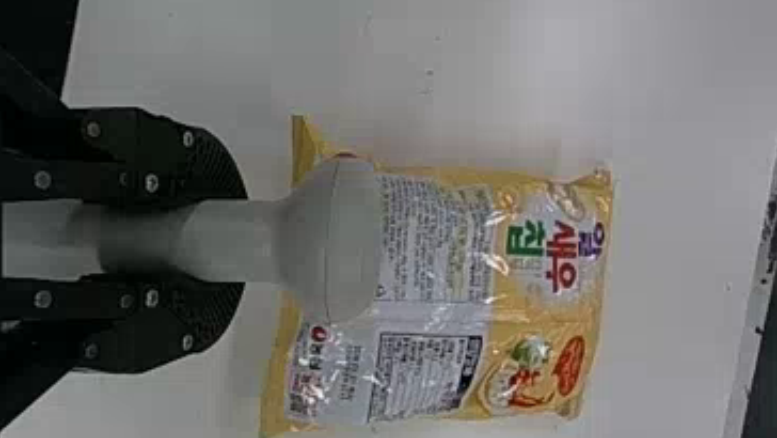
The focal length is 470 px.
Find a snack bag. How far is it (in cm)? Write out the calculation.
Position in the image: (468, 347)
Endpoints: (434, 415), (439, 169)
Size in the image = √((439 − 434)² + (415 − 169)²) = 246 px
Physical size ≈ 15.1 cm
Depth = focal length × physical size ÷ size in the image = 470 × 15.1 ÷ 246 = 28.8 cm
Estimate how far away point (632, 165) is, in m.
0.40
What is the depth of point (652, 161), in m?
0.40
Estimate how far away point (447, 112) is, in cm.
33.1
